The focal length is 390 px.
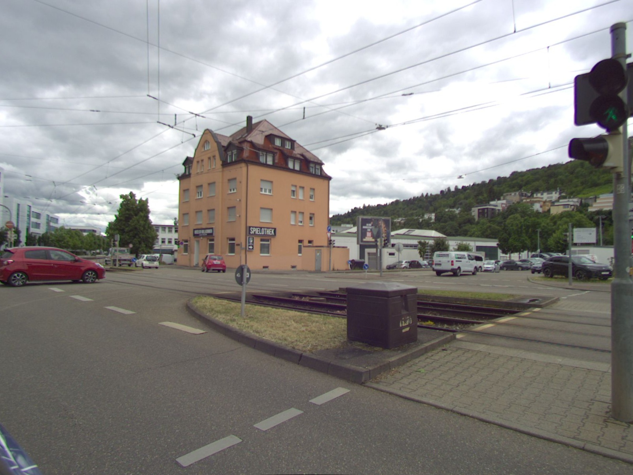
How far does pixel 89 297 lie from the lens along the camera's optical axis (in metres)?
12.2

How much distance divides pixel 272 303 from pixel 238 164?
33.5 metres

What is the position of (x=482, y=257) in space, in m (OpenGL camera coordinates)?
(18.57, -2.20, -44.49)

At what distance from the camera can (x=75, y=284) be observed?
15.8 m

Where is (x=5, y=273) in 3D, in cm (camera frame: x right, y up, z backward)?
(-1121, -125, -1404)

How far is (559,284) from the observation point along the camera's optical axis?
2299 centimetres

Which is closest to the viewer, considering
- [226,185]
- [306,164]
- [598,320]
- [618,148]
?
[618,148]

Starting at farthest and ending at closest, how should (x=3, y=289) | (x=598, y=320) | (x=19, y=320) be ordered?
(x=3, y=289)
(x=598, y=320)
(x=19, y=320)

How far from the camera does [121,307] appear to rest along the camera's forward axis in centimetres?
992

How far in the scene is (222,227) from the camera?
45.8m

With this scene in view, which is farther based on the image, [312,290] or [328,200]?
[328,200]

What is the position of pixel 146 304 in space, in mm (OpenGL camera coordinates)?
(-4607, -1755, -10588)

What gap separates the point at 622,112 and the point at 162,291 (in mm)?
13631

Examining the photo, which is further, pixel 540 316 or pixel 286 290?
pixel 286 290

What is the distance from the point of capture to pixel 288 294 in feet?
47.2

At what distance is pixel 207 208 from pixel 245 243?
323 inches

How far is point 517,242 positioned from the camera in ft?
221

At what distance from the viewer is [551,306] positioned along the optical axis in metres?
11.4

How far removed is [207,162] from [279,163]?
9.04 meters

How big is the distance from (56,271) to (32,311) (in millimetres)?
6754

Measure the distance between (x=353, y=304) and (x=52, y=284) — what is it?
1286 cm

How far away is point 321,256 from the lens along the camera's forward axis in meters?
38.8

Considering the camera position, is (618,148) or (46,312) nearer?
(618,148)
